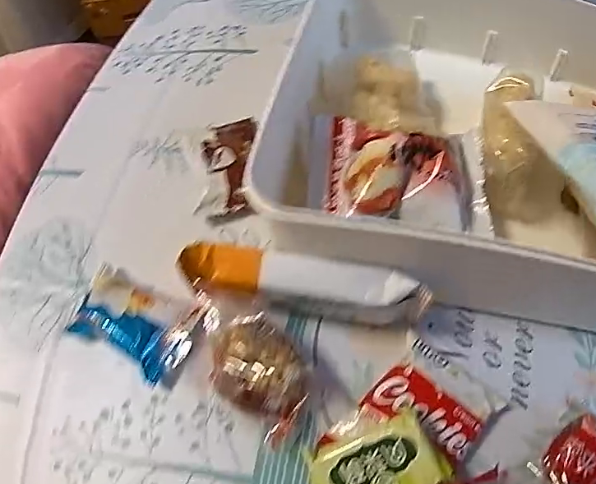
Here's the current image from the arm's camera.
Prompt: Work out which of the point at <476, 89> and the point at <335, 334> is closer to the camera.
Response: The point at <335, 334>.

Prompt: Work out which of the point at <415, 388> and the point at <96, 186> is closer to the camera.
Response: The point at <415, 388>.

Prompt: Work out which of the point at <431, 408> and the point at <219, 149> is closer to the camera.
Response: The point at <431, 408>.

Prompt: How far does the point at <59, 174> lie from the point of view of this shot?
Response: 367 millimetres.

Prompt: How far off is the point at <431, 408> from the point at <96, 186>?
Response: 277 millimetres.

